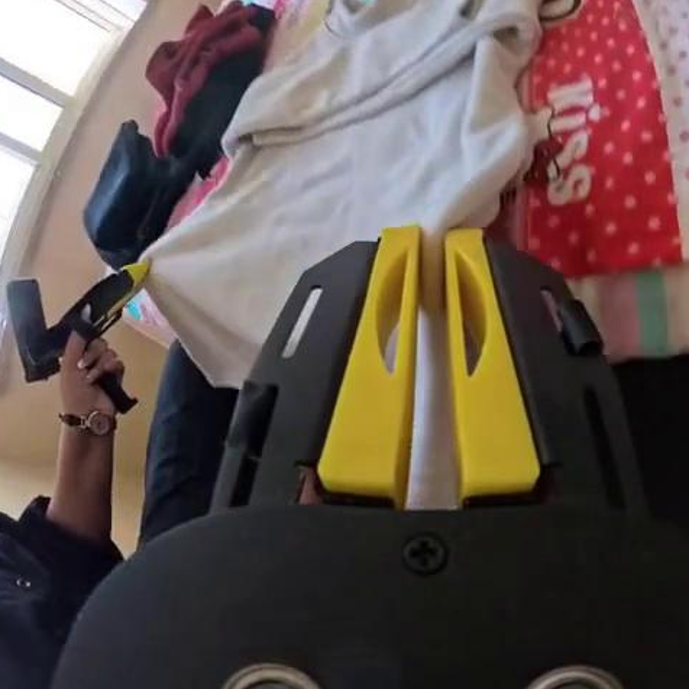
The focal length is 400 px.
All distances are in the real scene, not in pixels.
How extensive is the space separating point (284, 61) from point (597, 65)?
21.06 inches

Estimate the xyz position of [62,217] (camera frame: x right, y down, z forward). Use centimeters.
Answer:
(-114.6, -41.9, 138.9)

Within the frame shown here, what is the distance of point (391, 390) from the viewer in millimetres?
77

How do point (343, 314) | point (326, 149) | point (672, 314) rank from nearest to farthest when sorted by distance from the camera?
1. point (343, 314)
2. point (672, 314)
3. point (326, 149)

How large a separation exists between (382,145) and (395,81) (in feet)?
0.247

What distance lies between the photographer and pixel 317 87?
1.456 feet

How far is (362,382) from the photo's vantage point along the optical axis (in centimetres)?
7.9

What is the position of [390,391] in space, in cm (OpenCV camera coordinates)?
(0.8, 0.9, 7.7)

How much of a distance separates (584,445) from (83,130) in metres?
1.886

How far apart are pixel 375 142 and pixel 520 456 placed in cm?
38.3

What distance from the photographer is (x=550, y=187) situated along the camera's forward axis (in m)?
0.236

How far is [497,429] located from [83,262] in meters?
1.808

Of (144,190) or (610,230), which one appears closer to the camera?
(610,230)

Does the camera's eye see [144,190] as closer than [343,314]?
No

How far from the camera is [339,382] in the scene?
0.267 ft

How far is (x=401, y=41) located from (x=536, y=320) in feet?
1.418

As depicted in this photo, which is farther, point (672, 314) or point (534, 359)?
point (672, 314)

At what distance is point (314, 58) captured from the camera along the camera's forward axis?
1.550 feet

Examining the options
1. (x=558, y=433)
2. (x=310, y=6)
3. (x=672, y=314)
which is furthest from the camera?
(x=310, y=6)

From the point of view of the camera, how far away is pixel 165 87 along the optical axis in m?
0.585

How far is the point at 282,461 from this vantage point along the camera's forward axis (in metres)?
0.071

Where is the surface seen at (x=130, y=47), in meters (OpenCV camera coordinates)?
(-0.986, -1.160, 1.313)

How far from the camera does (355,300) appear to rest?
9.4 centimetres
